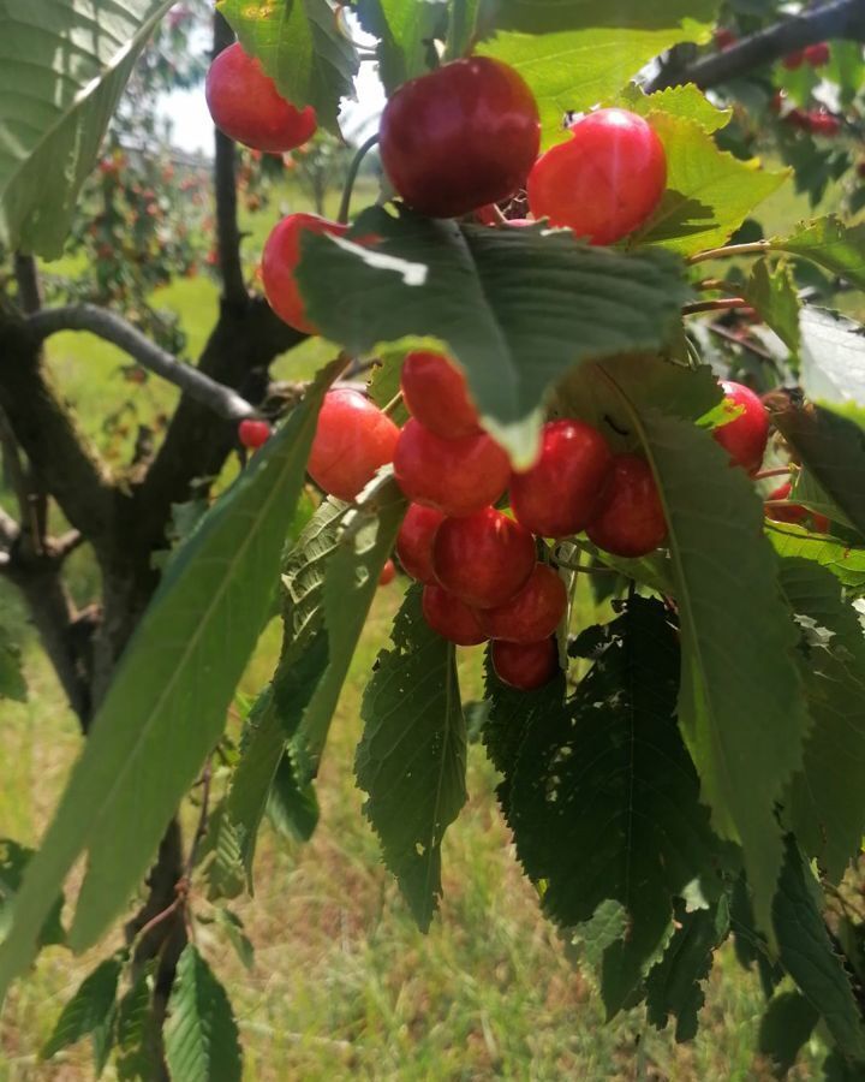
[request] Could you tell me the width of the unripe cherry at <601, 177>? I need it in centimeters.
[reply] Approximately 2.3cm.
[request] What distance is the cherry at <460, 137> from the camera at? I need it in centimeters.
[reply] The camera is 20.4cm from the cherry at <460, 137>.
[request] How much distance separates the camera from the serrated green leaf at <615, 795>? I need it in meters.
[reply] It's 0.267m away.
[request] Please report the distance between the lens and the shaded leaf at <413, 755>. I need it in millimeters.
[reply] That's 281mm.
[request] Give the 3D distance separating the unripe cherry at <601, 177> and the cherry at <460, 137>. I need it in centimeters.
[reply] Estimated: 2.4cm.
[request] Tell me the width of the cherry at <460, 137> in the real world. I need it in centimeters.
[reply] Something like 2.2cm.
